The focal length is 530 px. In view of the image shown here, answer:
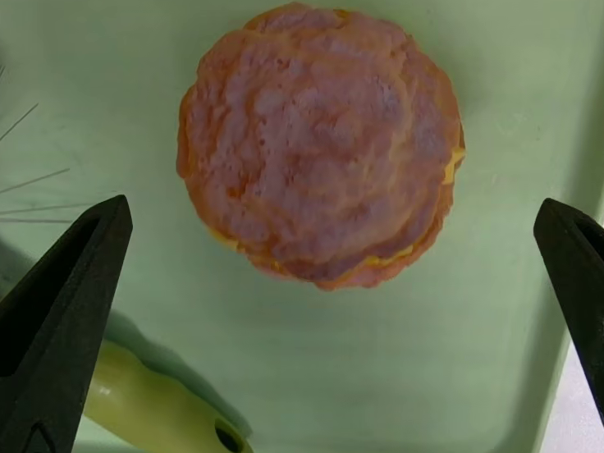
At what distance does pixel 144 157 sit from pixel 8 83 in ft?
0.16

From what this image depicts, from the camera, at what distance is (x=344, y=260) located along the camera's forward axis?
12.1 cm

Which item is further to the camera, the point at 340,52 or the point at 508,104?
the point at 508,104

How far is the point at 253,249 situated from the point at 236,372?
0.322 feet

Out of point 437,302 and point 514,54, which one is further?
point 437,302

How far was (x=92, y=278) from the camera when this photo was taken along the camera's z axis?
3.72 inches

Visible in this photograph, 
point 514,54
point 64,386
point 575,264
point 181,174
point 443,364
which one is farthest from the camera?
point 443,364

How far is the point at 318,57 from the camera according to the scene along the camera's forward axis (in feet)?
0.36

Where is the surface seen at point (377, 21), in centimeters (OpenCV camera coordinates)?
(1.7, -4.7, 12.3)

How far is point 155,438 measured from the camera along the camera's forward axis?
186mm

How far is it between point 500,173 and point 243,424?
5.51 inches

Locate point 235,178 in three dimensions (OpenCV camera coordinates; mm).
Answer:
(-14, -10, 116)

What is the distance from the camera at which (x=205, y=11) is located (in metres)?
0.15

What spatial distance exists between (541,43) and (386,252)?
0.08 meters

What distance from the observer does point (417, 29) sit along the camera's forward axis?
15.2 cm

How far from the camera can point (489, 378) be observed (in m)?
0.20

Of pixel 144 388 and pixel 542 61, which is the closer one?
pixel 542 61

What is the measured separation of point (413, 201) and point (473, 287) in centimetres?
7.7

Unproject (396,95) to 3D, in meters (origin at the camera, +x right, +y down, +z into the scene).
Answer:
(0.019, -0.027, 0.110)

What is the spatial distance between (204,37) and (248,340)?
4.27 inches

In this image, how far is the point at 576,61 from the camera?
0.499ft

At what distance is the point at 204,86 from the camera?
11.9 cm

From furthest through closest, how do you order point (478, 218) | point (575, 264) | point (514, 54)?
point (478, 218) > point (514, 54) > point (575, 264)
